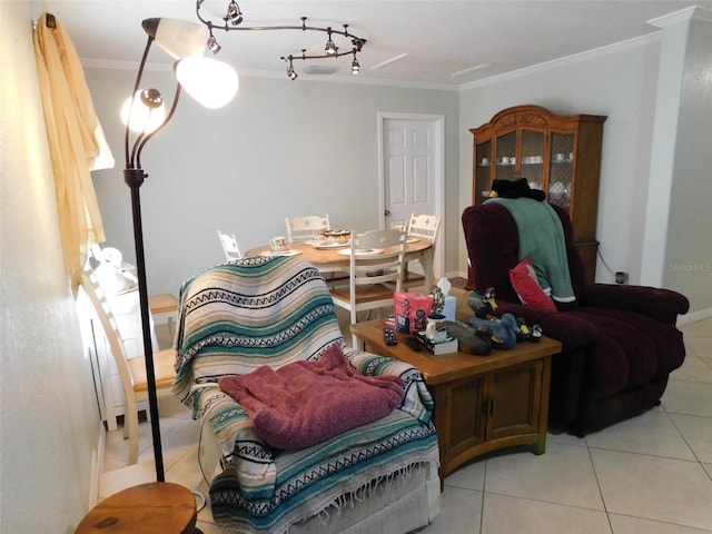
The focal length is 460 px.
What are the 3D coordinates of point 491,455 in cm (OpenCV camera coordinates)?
(62, 87, 213)

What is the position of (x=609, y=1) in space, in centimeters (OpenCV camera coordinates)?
(154, -162, 283)

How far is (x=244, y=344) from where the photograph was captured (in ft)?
6.08

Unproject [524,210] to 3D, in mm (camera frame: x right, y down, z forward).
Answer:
(944, -315, 2598)

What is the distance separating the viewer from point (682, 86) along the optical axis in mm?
3193

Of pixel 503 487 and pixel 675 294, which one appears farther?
pixel 675 294

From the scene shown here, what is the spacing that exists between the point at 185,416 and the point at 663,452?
7.86ft

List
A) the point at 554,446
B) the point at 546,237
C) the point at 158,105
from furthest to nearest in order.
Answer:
1. the point at 546,237
2. the point at 554,446
3. the point at 158,105

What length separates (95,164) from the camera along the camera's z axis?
2.08 meters

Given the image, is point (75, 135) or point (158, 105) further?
point (75, 135)

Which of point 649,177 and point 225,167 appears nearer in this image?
point 649,177

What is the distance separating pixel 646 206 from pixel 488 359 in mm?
2580

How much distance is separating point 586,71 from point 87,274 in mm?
4137

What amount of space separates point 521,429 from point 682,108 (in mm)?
2662

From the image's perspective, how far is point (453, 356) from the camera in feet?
6.11

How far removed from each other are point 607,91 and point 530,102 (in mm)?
798

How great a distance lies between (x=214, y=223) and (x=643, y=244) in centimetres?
366

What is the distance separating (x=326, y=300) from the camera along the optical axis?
2021 mm

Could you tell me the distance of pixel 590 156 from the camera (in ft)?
12.9

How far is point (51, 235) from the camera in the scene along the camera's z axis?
1575mm

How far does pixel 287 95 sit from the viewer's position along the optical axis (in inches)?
177

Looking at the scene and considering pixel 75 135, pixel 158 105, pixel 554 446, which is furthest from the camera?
pixel 554 446

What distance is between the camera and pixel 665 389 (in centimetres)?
268
